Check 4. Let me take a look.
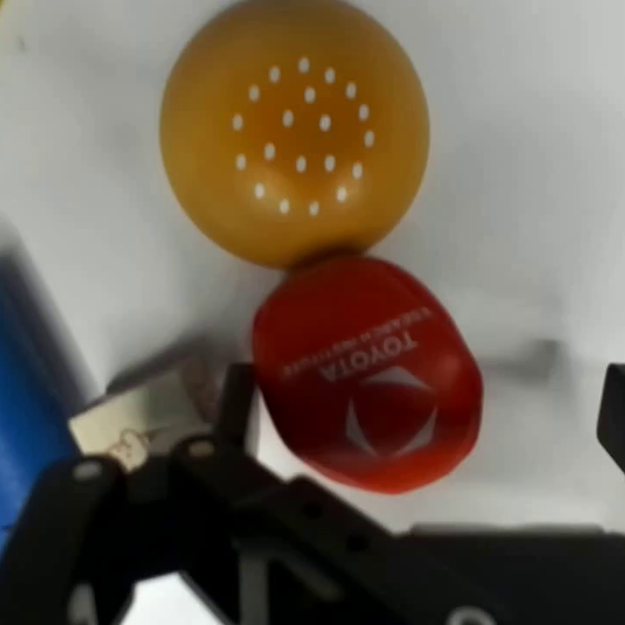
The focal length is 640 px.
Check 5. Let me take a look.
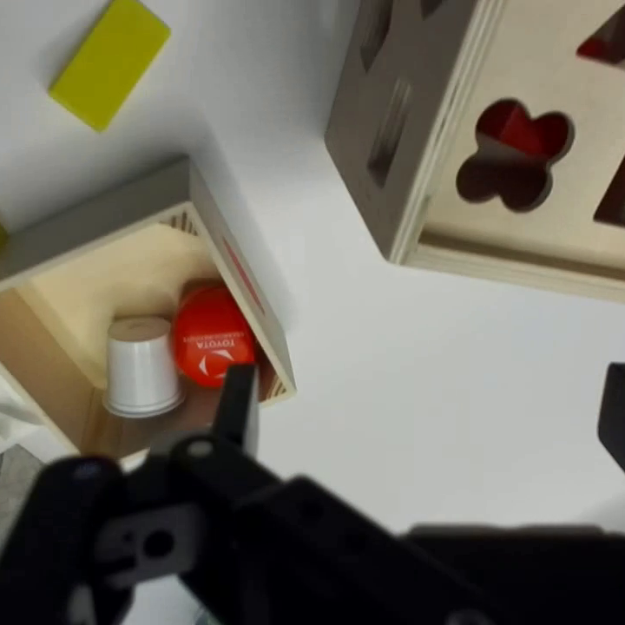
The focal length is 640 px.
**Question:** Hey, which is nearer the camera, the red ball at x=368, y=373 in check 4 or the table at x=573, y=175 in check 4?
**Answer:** the red ball

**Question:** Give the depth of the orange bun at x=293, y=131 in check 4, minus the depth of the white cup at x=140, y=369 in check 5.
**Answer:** -20.8 centimetres

